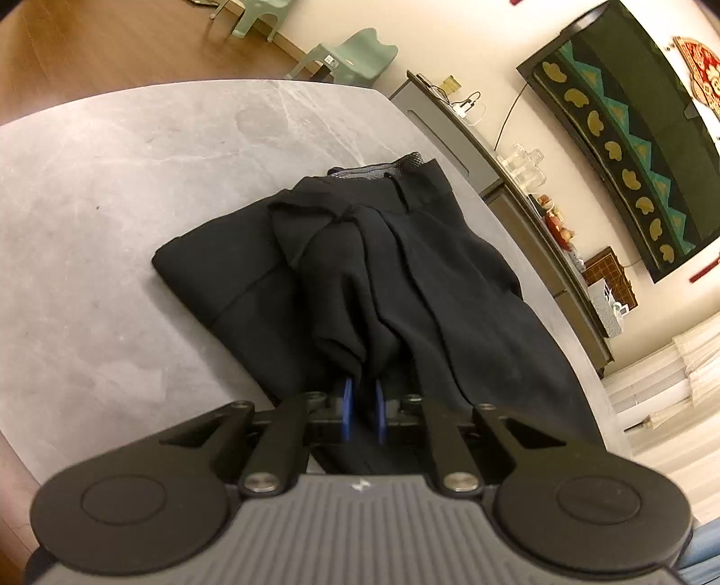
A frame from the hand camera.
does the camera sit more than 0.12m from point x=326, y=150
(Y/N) Y
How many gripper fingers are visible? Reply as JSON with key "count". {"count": 2}
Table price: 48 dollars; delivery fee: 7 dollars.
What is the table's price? The table's price is 48 dollars.
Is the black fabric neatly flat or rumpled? Rumpled and partly folded
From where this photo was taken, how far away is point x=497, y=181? 1.28m
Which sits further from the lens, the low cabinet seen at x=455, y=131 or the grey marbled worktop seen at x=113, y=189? the low cabinet
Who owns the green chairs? I can't tell from the photo who owns the green chairs.
